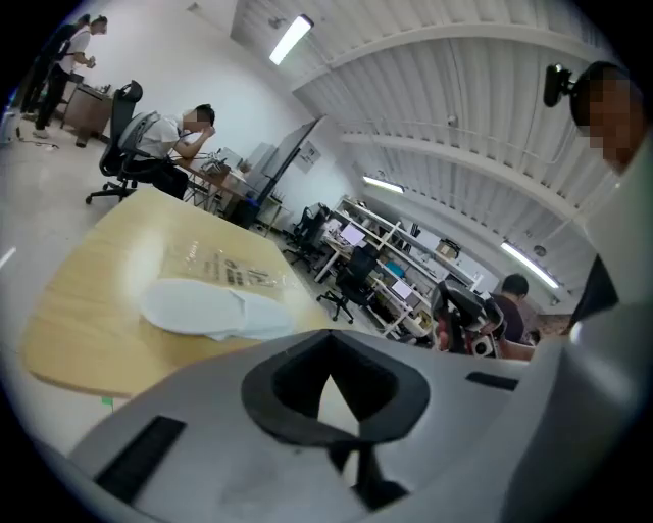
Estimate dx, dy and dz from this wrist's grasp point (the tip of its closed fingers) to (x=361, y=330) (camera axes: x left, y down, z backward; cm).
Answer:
(-53.3, 107.3, -215.2)

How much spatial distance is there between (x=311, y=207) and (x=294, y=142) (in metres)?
1.39

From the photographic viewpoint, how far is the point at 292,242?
375.4 centimetres

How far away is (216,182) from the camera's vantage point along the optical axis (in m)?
0.96

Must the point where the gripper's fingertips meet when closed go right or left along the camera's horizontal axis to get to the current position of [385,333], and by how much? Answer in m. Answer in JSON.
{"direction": "right", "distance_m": 1.003}

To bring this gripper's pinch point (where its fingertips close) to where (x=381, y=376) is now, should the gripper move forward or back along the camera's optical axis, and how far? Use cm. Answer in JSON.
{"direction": "back", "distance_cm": 5.1}

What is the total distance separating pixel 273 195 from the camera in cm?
307.3

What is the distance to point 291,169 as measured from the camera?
117.45 inches

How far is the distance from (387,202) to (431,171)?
1.70 meters

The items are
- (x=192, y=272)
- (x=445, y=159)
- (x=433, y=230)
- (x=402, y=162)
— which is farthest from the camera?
(x=433, y=230)

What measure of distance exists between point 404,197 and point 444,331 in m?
4.31

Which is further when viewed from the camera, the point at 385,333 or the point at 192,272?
the point at 385,333

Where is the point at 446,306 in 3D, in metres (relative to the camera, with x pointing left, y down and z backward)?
(-0.180, 0.073, -0.193)

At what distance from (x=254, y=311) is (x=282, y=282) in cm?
22.1

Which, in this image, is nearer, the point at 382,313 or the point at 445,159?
the point at 445,159

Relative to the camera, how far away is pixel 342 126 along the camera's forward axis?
2869 millimetres

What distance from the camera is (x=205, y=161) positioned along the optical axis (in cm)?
94.1

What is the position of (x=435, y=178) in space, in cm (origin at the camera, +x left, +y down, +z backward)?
(-203.1, -152.0, -235.9)

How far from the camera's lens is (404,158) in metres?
2.53

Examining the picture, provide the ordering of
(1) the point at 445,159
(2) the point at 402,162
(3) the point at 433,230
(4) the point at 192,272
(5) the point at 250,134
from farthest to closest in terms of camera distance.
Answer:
(3) the point at 433,230 → (2) the point at 402,162 → (5) the point at 250,134 → (1) the point at 445,159 → (4) the point at 192,272

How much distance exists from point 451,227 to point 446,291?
3.75 meters

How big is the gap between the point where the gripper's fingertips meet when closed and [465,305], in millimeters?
206

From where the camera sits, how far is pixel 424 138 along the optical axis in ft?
5.84

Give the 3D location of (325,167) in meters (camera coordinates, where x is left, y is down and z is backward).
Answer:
(0.031, -2.255, -3.453)

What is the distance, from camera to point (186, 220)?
361 millimetres

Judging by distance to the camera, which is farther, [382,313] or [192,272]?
[382,313]

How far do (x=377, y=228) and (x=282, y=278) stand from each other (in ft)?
12.70
